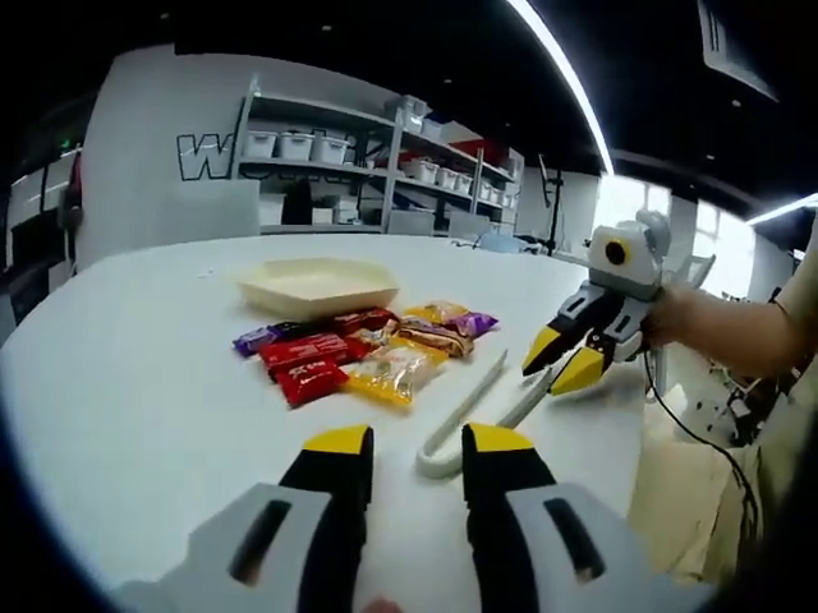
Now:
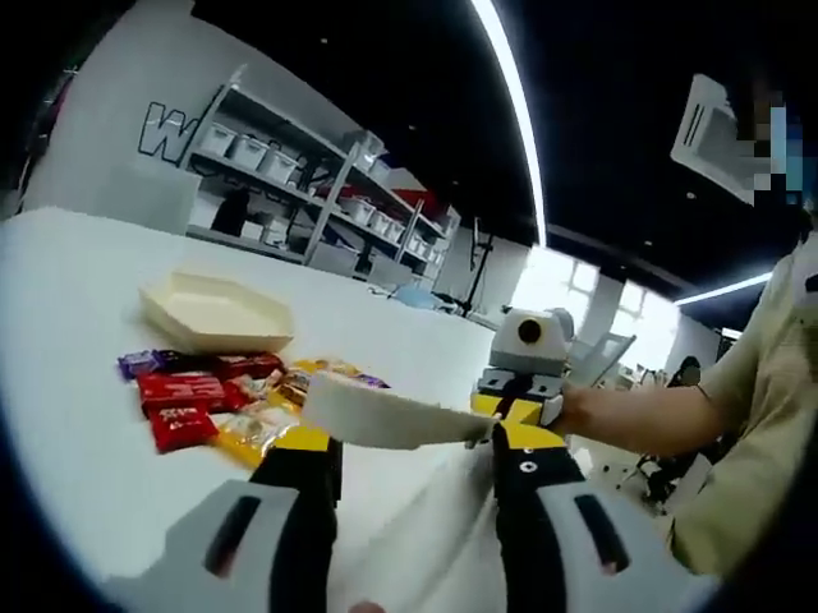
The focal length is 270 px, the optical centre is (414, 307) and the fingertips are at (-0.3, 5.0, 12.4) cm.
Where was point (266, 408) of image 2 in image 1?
[390, 350]
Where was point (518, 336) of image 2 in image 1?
[606, 256]
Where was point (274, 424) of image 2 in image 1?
[401, 360]
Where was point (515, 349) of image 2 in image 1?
[606, 267]
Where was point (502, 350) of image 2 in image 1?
[595, 267]
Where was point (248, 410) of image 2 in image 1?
[373, 356]
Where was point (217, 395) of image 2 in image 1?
[341, 347]
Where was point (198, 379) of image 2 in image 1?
[320, 339]
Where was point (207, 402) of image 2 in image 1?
[333, 356]
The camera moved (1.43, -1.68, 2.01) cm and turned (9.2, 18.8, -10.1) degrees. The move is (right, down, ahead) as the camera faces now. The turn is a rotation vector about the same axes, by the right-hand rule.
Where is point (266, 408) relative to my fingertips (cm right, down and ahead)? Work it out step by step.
Match in image 1: (390, 350)
Lens distortion: too large to triangulate
Estimated depth ≈ 15.8 cm
Right of the camera ≈ -10.2 cm
Down from the camera ≈ 7.0 cm
Offset = (right, down, depth) - fingertips = (-10.2, 7.0, 15.8) - (-0.3, 5.0, 12.4) = (-9.9, 2.0, 3.4) cm
Would closing now pinch that exact spot? no
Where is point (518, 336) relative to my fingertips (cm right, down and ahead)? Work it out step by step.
Match in image 1: (606, 256)
Lens distortion: too large to triangulate
Estimated depth ≈ 24.7 cm
Right of the camera ≈ 10.1 cm
Down from the camera ≈ 2.8 cm
Offset = (right, down, depth) - fingertips = (10.1, 2.8, 24.7) - (-0.3, 5.0, 12.4) = (10.4, -2.2, 12.3) cm
Would closing now pinch that exact spot? no
